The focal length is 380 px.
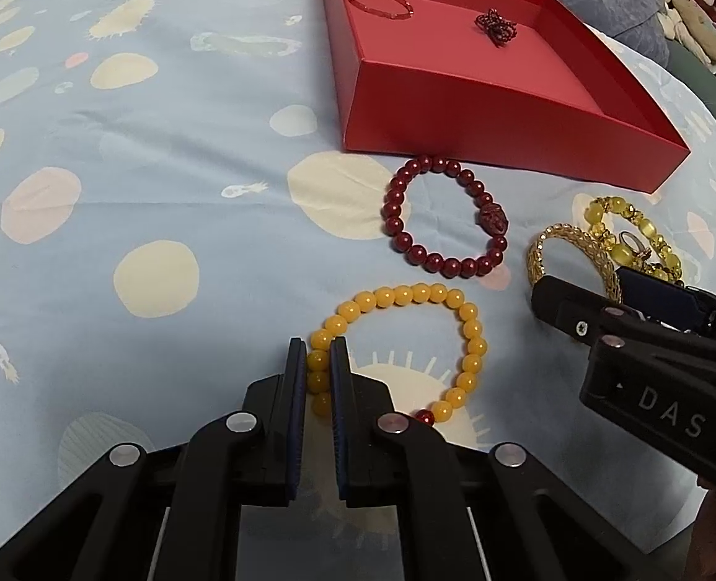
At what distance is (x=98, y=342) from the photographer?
0.372 feet

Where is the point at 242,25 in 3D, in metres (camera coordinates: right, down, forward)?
(-0.079, -0.189, 0.215)

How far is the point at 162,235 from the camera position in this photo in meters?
0.136

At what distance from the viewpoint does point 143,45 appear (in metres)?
0.190

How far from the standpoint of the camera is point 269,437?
0.253 ft

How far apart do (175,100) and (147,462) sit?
0.183m

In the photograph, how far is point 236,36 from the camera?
20.7cm

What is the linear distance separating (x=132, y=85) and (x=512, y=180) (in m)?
0.224

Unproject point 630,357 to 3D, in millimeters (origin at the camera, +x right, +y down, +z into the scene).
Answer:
(70, 19, 79)

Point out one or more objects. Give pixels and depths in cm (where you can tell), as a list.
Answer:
- yellow bead bracelet (403, 350)
- spotted blue cloth (69, 220): 12.9 cm

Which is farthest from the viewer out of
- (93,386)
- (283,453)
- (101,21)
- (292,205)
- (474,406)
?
(101,21)

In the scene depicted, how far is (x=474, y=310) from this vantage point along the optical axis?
14.6 cm

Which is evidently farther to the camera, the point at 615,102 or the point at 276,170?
the point at 615,102

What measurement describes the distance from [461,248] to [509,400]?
67 mm

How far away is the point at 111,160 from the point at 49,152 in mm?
45

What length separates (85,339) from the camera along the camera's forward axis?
112 mm

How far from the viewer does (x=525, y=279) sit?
0.161 m

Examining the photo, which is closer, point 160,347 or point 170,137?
point 160,347
